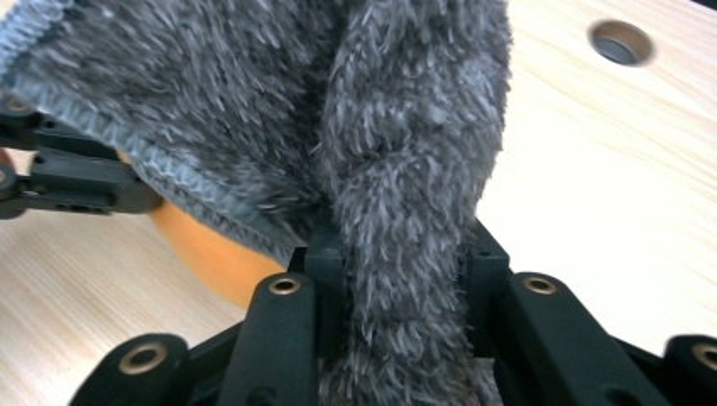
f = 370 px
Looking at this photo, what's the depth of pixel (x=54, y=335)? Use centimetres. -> 19 cm
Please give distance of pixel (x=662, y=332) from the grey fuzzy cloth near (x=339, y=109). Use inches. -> 9 in
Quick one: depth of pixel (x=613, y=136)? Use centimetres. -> 25 cm
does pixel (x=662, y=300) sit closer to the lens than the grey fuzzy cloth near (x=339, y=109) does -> no
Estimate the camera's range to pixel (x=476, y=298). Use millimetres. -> 78 mm
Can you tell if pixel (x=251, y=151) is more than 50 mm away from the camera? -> yes
